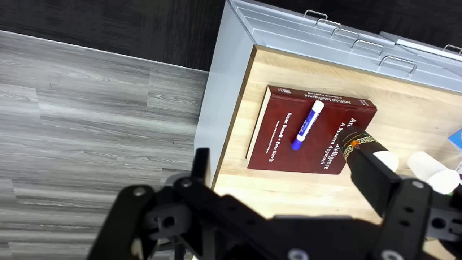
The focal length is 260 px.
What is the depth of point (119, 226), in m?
0.09
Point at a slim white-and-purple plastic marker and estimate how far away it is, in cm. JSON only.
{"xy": [307, 123], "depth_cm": 54.1}
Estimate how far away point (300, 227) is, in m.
0.09
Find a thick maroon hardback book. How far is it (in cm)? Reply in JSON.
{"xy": [324, 131], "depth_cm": 57.9}
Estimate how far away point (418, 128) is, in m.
0.66
